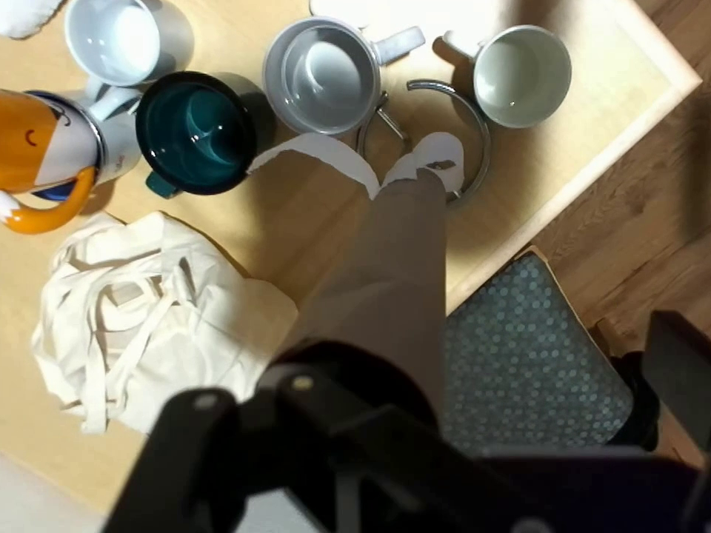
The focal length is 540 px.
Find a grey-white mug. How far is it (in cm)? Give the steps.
Location: (523, 76)
Endpoints: (474, 87), (560, 40)
Size in pixels = √((560 - 474)² + (87 - 40)²) = 98 px
Actual size ≈ 7.9 cm
Depth = focal length × actual size / size in pixels = 540 × 7.9 / 98 = 43.5 cm
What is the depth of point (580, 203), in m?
1.327
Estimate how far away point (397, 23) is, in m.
0.487
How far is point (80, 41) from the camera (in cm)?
45.2
